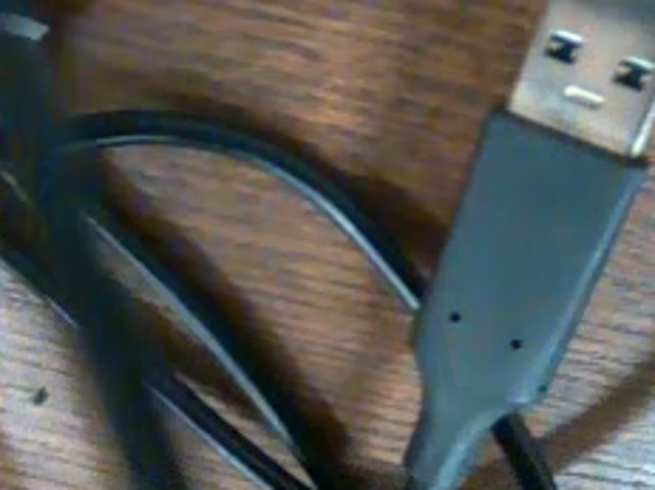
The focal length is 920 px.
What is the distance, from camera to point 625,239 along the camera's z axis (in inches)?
3.74

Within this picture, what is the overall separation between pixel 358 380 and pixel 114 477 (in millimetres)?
33

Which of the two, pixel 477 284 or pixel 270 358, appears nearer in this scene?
pixel 477 284

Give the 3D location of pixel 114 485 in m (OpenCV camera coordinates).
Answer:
(-0.026, 0.030, 0.113)

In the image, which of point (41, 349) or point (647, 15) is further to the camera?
point (41, 349)

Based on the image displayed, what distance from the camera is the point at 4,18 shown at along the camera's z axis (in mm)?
89

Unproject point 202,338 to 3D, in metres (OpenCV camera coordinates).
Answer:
(-0.014, 0.011, 0.104)

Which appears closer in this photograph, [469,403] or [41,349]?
[469,403]

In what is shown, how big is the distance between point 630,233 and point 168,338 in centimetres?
5.2

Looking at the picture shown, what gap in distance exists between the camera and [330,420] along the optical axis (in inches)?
4.19

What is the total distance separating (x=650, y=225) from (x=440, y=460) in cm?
3.3

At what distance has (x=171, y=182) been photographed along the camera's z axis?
0.101 m

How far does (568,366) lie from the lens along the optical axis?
100 millimetres

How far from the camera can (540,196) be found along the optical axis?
81 mm

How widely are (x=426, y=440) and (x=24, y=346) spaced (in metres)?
0.050

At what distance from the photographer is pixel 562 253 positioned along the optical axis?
81 mm

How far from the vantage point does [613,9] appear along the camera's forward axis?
7.8cm

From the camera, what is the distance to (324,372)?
0.343 feet

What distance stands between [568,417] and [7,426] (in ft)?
0.221

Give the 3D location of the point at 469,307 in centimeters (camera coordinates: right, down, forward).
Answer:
(1.3, 0.6, 8.5)

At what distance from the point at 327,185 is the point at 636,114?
3.2 cm
